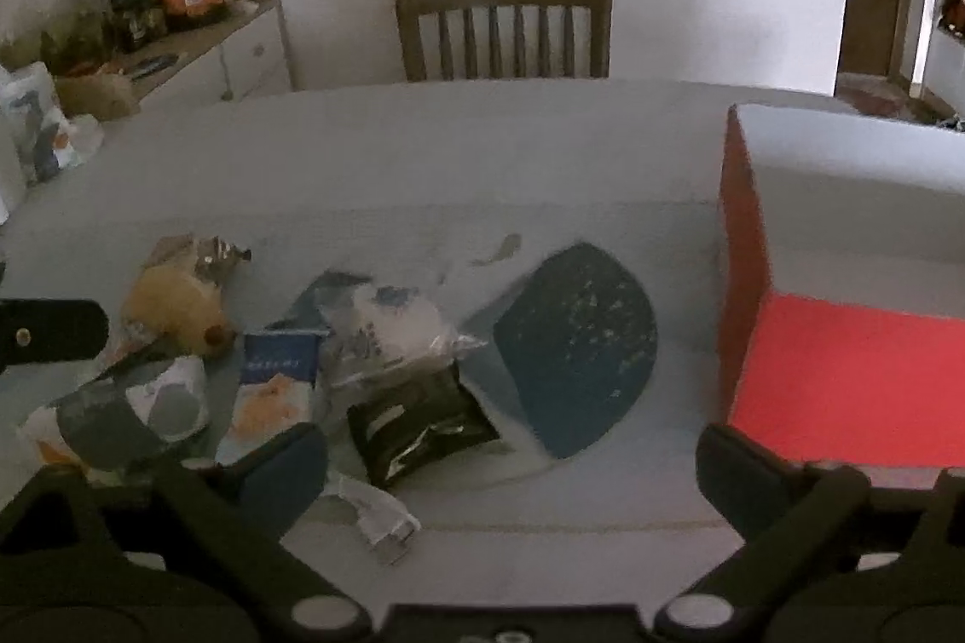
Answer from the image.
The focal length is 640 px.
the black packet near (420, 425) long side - 6.7 cm.
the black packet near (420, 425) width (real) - 4.4 cm.
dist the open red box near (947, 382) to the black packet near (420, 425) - 25.8 cm.
